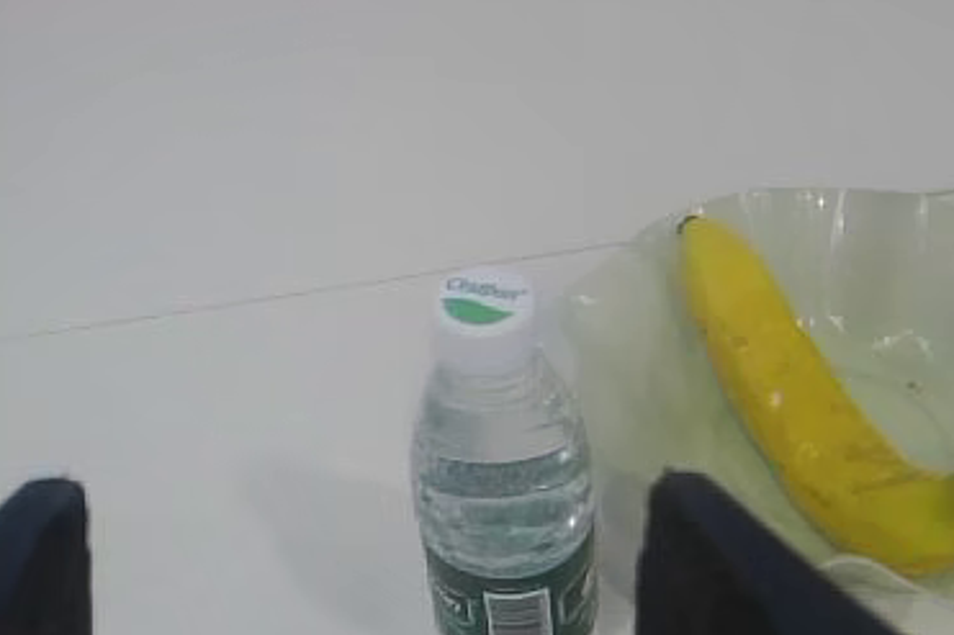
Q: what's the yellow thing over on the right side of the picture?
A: it's a banana.
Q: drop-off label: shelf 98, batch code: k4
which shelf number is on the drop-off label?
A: shelf 98
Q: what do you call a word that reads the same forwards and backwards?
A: it's called a palindrome.
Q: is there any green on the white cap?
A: yes, there's a green patch on it.
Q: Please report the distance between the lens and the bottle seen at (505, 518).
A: 389 millimetres
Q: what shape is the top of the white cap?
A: round
